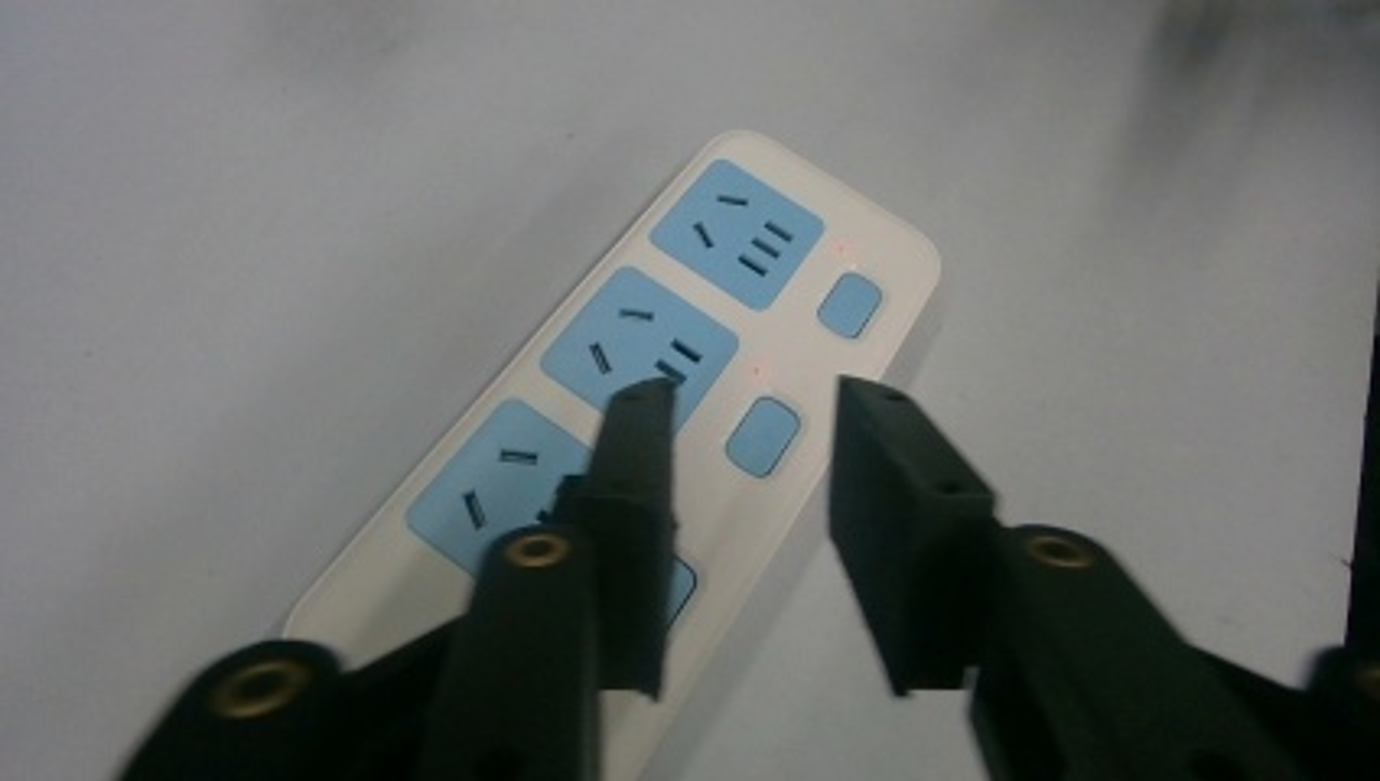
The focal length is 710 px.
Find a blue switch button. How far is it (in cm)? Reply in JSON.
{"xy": [769, 427], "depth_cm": 15.5}
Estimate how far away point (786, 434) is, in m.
0.155
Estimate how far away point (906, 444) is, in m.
0.084
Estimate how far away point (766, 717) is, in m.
0.158
